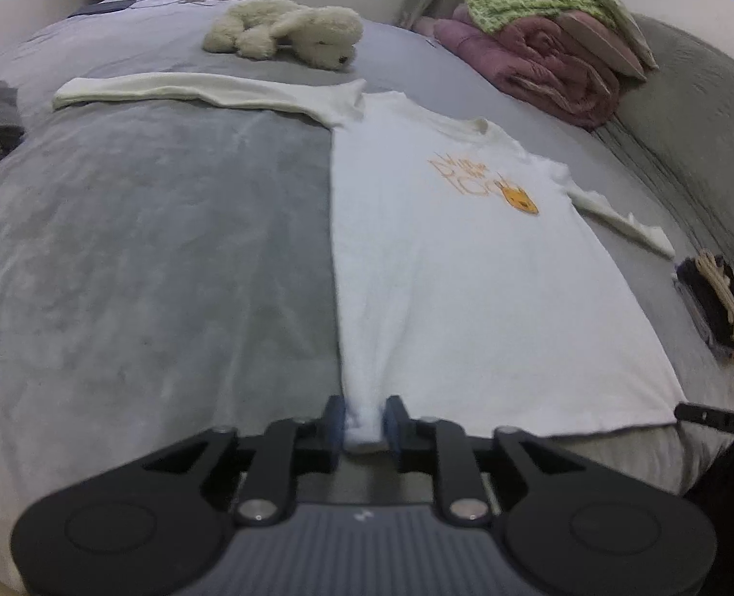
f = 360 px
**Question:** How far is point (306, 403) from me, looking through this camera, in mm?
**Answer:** approximately 161 mm

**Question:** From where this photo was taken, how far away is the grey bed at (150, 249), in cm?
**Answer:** approximately 18.5 cm

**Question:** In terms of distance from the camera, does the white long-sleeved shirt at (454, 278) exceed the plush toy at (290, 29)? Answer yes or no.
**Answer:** no

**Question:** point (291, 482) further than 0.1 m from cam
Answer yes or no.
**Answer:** no

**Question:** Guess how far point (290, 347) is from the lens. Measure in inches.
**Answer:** approximately 7.0 in

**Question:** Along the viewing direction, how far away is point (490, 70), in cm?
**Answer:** approximately 89.0 cm

